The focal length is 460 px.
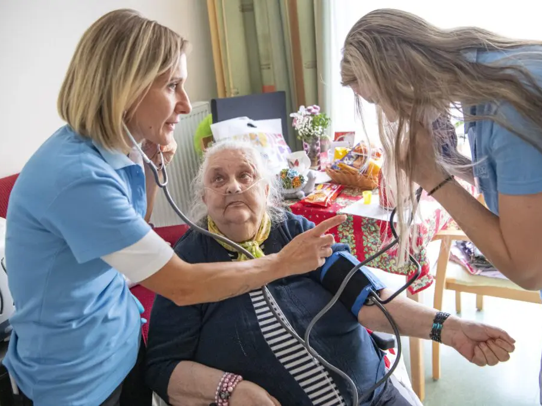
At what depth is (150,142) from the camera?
1.19 meters

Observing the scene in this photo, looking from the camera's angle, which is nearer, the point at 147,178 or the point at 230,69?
the point at 147,178

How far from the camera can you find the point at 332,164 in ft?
7.26

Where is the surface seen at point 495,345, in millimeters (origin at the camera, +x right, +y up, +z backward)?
(515, -327, -1054)

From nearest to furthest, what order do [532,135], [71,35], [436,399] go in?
[532,135] → [436,399] → [71,35]

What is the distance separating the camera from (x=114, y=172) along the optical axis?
0.87 metres

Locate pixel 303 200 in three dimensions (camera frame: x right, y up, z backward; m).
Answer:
(0.14, 0.01, -2.04)

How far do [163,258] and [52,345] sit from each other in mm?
342

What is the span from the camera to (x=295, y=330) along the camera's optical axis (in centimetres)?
122

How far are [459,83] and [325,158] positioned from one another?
1.74 meters

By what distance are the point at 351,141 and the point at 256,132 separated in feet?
1.78

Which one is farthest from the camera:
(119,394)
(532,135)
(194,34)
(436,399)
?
(194,34)

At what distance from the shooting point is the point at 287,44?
3108 mm

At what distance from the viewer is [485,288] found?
186 centimetres

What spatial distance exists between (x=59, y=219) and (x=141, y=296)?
1.17 meters

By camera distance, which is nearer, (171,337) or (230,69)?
(171,337)

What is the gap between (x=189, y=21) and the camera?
3176 millimetres

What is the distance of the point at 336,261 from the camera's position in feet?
4.32

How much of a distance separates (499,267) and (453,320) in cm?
31

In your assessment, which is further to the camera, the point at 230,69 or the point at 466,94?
the point at 230,69

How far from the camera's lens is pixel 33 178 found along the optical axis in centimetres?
83

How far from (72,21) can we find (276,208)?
1601 mm

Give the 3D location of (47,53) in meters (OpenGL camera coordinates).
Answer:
(-1.06, 0.71, -2.16)
